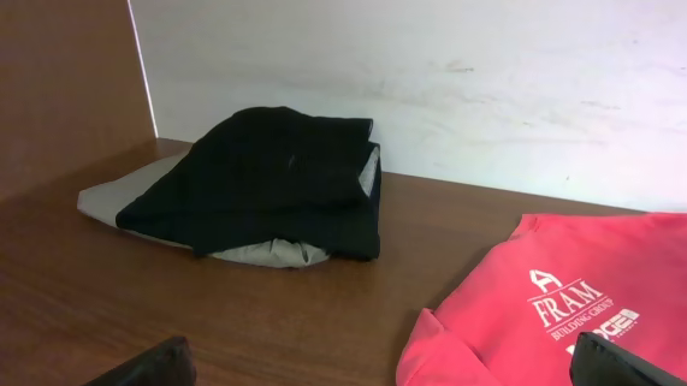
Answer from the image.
Distance from the fingertips to the T-shirt seen at column 650, row 302: 40 centimetres.
